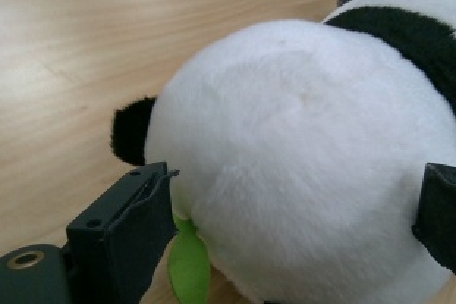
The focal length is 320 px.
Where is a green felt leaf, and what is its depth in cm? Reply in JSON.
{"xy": [191, 270], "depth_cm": 10.7}
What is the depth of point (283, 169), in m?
0.104
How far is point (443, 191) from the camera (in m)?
0.079
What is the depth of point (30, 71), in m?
0.213
